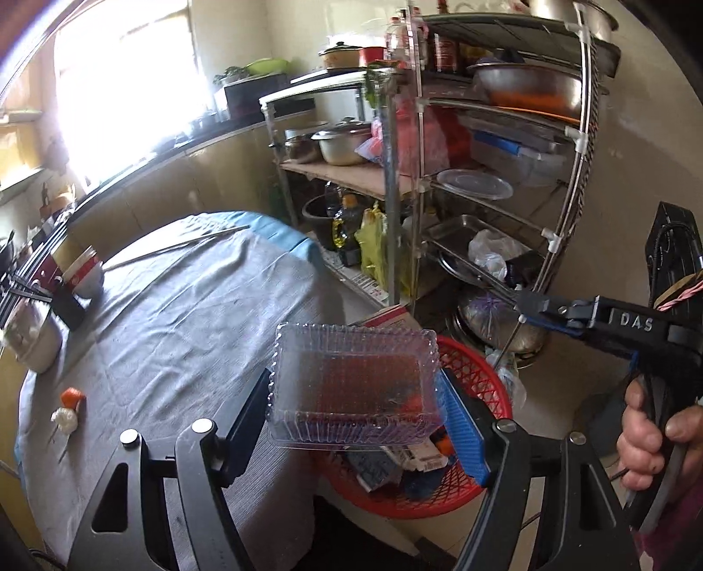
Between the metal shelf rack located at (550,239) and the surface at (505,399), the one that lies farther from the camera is the metal shelf rack located at (550,239).
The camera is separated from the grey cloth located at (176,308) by 37.8 cm.
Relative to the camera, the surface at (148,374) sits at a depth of 28.4 cm.
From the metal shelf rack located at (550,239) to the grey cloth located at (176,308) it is 64.6 cm.
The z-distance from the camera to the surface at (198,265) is 46.5 cm.
